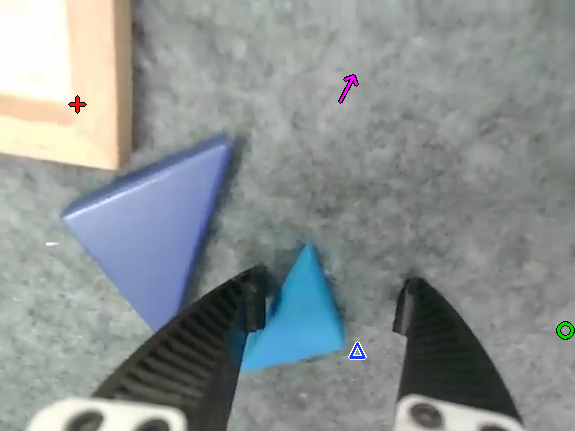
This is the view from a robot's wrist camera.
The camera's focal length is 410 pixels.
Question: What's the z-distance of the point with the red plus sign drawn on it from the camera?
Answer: Around 8.8 cm

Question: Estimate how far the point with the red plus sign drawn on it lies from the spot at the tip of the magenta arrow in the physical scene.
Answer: Around 6.0 cm

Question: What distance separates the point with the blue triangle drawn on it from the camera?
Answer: Around 12.9 cm

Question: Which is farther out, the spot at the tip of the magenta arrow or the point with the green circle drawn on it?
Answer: The point with the green circle drawn on it

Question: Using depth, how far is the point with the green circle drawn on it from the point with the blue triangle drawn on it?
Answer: Around 6.1 cm

